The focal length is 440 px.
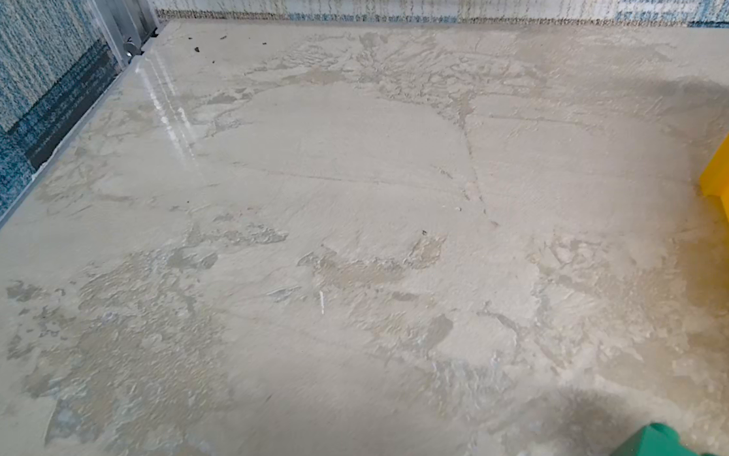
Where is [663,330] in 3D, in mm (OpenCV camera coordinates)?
(132, 42, 183)

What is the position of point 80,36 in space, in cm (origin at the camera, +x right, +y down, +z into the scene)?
(-24.3, -15.3, 40.1)

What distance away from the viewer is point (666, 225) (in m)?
0.219

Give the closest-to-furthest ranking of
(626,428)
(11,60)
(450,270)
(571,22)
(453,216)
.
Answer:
(626,428) → (450,270) → (453,216) → (11,60) → (571,22)

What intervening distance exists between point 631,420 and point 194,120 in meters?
0.296

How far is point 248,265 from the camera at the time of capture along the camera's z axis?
22.5cm

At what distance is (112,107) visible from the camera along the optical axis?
32.4 centimetres

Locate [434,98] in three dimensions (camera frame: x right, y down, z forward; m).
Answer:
(0.049, -0.084, 0.306)

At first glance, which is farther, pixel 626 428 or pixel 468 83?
pixel 468 83

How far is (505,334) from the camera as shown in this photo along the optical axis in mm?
190

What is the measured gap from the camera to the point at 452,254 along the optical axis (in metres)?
0.220

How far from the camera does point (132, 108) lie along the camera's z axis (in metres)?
0.322

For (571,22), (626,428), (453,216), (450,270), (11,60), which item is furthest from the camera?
(571,22)

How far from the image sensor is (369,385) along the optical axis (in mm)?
180

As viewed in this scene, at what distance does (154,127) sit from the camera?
305 millimetres

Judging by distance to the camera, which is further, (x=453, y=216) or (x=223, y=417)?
(x=453, y=216)

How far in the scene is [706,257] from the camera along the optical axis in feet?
0.671

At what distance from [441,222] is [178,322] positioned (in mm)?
136

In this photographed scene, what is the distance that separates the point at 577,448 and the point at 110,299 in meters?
0.215

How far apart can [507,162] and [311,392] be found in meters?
0.167

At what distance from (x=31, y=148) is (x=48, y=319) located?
0.671 ft

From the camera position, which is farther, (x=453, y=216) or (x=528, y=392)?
(x=453, y=216)

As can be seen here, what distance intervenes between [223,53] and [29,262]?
20.2 cm
